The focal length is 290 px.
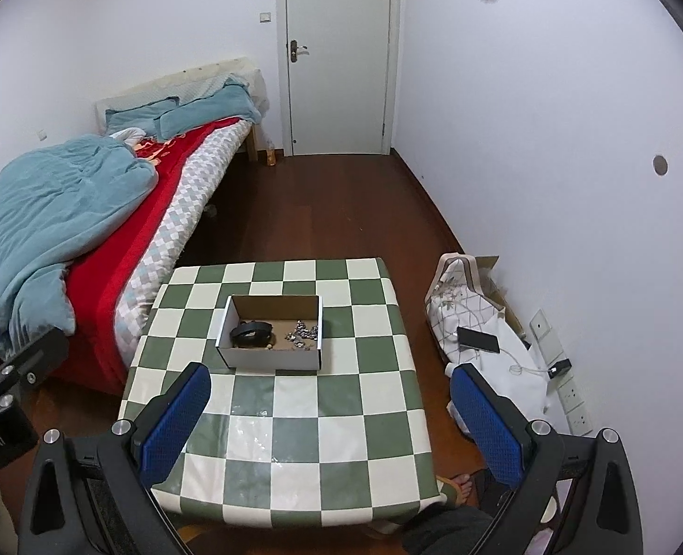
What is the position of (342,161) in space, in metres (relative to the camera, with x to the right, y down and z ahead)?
(0.013, -0.962, 2.259)

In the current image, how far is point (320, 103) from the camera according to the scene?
2024 mm

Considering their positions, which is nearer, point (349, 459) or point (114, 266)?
point (349, 459)

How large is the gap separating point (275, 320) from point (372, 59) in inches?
86.50

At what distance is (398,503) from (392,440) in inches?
4.28

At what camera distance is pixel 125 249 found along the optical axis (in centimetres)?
65.6

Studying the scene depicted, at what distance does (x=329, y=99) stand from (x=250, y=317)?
6.857 feet

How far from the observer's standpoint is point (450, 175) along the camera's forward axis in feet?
4.594

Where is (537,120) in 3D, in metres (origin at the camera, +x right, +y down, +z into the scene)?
(0.645, -0.511, 0.676)

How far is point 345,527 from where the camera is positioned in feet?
1.170

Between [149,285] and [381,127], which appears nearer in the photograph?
[149,285]

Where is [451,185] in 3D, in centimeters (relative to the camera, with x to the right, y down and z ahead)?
(58.4, -48.6, 140.5)

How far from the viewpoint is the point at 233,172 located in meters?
2.097

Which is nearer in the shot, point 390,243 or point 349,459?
point 349,459

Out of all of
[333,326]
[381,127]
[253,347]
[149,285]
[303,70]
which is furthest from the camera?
[381,127]

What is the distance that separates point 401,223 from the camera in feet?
5.338

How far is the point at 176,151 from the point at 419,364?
1515 mm

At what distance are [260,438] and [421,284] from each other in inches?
40.89

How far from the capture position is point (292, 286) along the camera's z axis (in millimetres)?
642

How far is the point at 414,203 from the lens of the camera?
5.949ft

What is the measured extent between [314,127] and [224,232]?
1277 millimetres

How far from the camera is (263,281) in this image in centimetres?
65.0

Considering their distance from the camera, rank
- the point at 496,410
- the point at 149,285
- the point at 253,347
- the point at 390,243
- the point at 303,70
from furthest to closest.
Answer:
the point at 303,70 → the point at 390,243 → the point at 149,285 → the point at 253,347 → the point at 496,410
